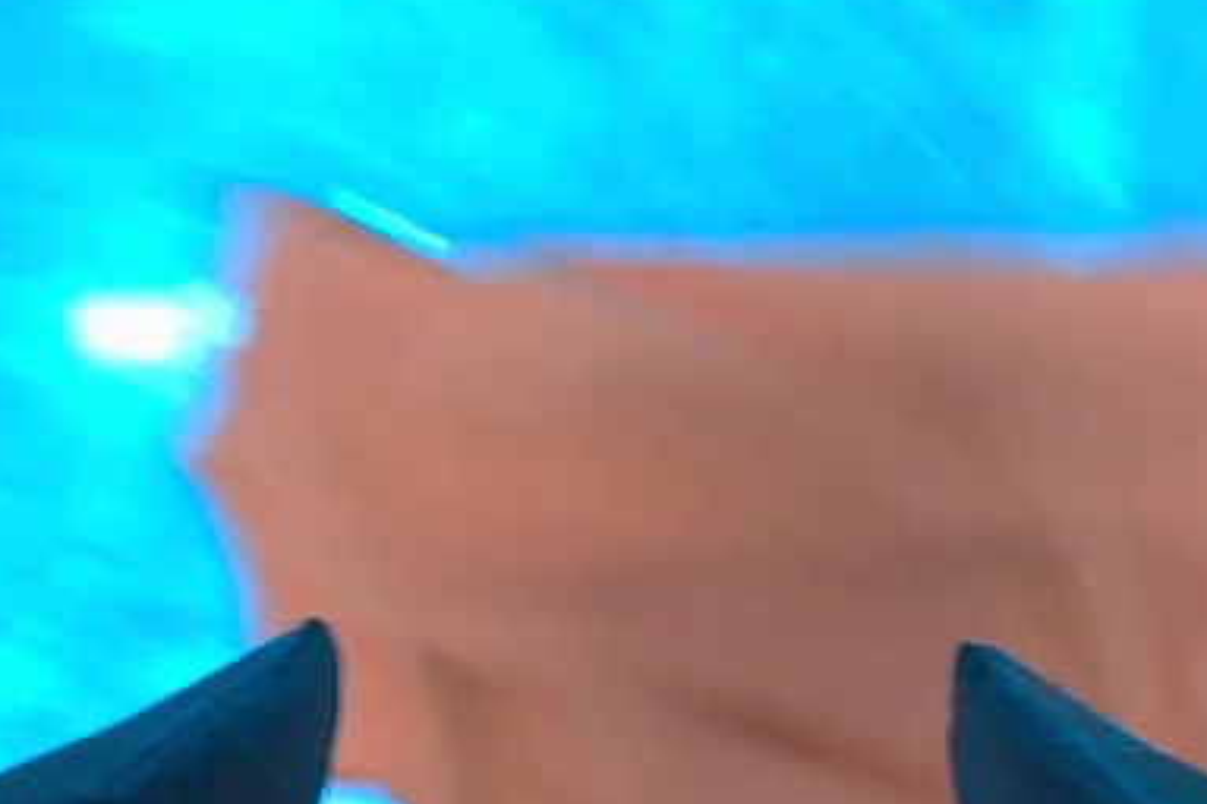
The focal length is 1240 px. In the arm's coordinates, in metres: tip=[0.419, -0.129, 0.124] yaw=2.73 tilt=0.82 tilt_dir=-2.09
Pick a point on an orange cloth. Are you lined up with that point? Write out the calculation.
Orange cloth: pixel (647, 524)
Going straight down, the gripper lands at: (606, 568)
Error right in the image: about 0.008 m
Error up in the image: about 0.009 m
Image right, in the arm's axes = (cos(yaw), sin(yaw)) = (cos(2.73), sin(2.73)) = (-0.916, 0.400)
Image up, in the arm's axes = (-sin(yaw), cos(yaw)) = (-0.400, -0.916)
Move = error right * image right + error up * image up = 0.008 * (-0.916, 0.400) + 0.009 * (-0.400, -0.916) = (-0.011, -0.005) m
Target = tip + move = (0.419, -0.129) + (-0.011, -0.005) = (0.408, -0.134) m
Length of the move = sqrt((-0.011)^2 + (-0.005)^2) = 0.012 m
Lined up (within 0.02 m)? 0.012 < 0.02, so yes
